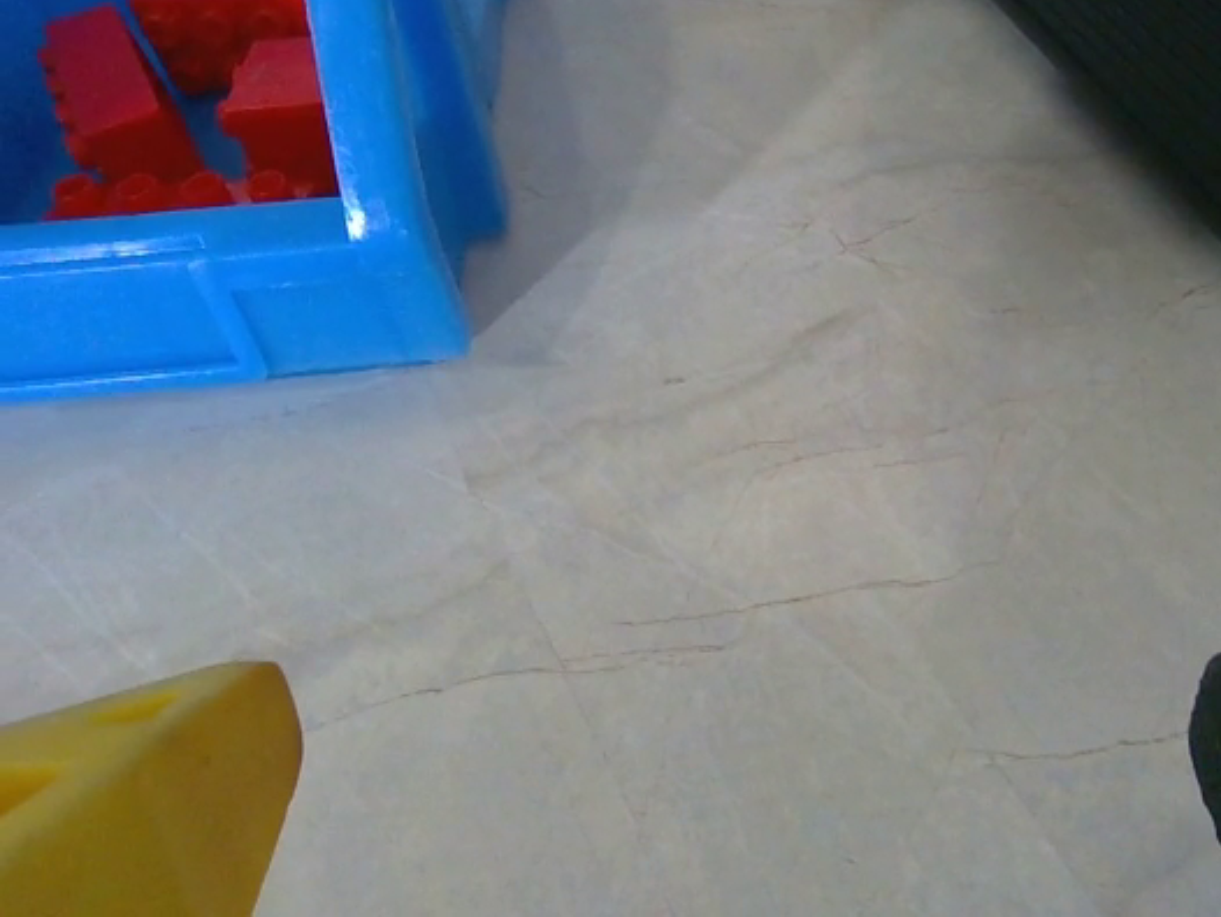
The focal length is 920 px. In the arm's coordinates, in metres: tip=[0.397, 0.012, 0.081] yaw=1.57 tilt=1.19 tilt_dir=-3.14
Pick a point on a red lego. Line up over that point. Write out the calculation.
Red lego: at (121, 121)
Where the gripper would land: (756, 871)
Offset right in the image ≈ -0.152 m
Offset up in the image ≈ 0.158 m
Image right, in the arm's axes = (cos(yaw), sin(yaw)) = (cos(1.57), sin(1.57)) = (0.001, 1.000)
Image up, in the arm's axes = (-sin(yaw), cos(yaw)) = (-1.000, 0.001)
Move = offset right × image right + offset up × image up = -0.152 × (0.001, 1.000) + 0.158 × (-1.000, 0.001) = (-0.158, -0.152) m
Goal = tip + move = (0.397, 0.012) + (-0.158, -0.152) = (0.239, -0.140) m
Length of the move = √((-0.158)² + (-0.152)²) = 0.219 m
Already lined up (within 0.02 m)? 0.219 ≥ 0.02, so no
